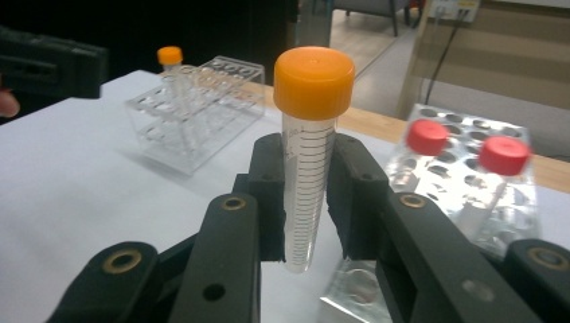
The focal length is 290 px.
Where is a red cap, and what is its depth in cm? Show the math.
Location: (428, 133)
Edge pixels: (410, 129), (444, 146)
Span in the image = sqrt((444 - 410)**2 + (146 - 129)**2) = 38 px
Actual span ~ 1.9 cm
Distance from the camera = focal length * actual span / span in the image = 290 * 1.9 / 38 = 14.5 cm
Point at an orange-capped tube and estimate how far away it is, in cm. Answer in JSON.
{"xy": [313, 81], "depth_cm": 6.3}
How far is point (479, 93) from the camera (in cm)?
202.6
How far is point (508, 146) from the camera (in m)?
0.144
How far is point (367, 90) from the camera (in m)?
2.028
